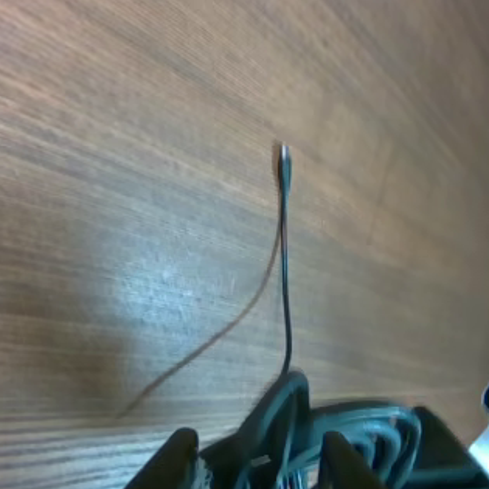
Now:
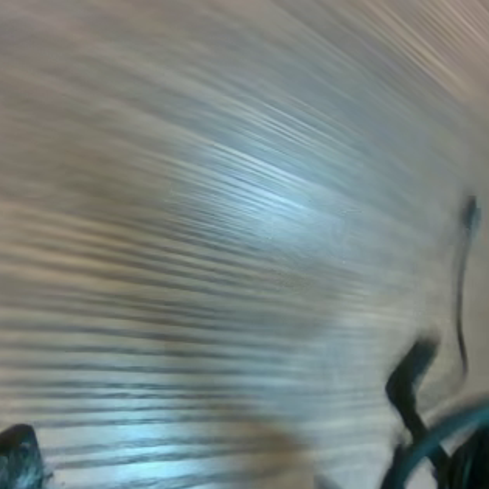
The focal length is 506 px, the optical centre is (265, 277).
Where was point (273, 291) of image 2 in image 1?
[90, 444]
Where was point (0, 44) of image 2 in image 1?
out of view
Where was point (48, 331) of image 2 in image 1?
out of view
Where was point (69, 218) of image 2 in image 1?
out of view
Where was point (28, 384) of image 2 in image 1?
out of view
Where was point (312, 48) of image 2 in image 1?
[93, 198]
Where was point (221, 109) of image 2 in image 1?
out of view
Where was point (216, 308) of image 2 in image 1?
[18, 481]
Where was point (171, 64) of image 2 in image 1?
out of view
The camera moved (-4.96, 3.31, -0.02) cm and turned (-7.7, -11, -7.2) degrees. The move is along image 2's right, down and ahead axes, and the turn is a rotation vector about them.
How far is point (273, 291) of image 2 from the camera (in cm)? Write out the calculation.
Match in image 1: (90, 444)
Lens distortion: small
Corrected for the turn = (90, 444) rotated by (7.7, 11, 7.2) degrees = (183, 350)
Shift in x = 183 − 273 = -90 px
Pixels from centre = 183 − 265 = -82 px
Depth = (focal length × move right − pixels from centre × move ahead) ÷ shift = (506 × (-4.96) − (-82) × (-0.02)) ÷ (-90) = (-2509.76 − 1.64) ÷ (-90) = -2511.4 ÷ (-90) = 27.9 cm
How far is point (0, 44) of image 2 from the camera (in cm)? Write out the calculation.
Match in image 1: out of view, so can't triangulate
Depth ≈ 16.6 cm
